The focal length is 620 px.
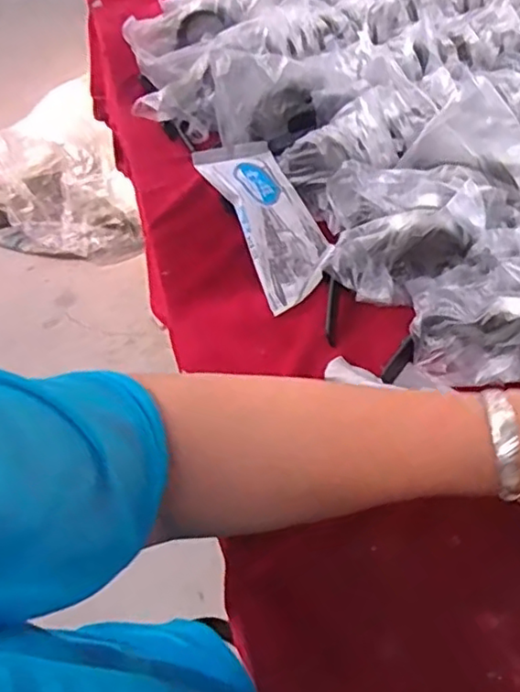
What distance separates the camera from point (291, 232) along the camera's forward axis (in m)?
0.54

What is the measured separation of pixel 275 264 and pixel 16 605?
0.35 metres

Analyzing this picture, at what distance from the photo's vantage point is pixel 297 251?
539mm

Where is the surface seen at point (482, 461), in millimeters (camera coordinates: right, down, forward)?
(101, 52, 274)

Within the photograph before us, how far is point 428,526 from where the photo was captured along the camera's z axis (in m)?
0.38

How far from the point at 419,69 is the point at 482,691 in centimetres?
58.1

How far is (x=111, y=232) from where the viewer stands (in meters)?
1.71

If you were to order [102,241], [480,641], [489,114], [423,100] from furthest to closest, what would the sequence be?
1. [102,241]
2. [423,100]
3. [489,114]
4. [480,641]

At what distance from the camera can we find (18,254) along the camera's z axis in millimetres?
1784

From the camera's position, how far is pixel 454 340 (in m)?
0.42

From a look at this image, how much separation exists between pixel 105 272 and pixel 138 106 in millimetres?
1032

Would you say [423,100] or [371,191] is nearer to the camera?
[371,191]

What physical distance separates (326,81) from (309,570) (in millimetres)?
461

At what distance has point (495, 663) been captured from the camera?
0.32 meters

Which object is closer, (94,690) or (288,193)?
(94,690)

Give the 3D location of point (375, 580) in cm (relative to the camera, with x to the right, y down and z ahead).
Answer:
(6.9, 13.6, 36.1)

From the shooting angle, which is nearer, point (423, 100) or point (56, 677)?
point (56, 677)

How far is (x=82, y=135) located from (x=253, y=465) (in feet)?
5.66

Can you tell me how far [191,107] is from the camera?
2.228 ft

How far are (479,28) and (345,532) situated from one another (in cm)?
58.1

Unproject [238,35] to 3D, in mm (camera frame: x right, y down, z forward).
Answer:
(-22, -343, 683)

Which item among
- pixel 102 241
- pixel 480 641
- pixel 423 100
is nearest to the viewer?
pixel 480 641

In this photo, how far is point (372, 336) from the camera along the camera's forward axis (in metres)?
0.47
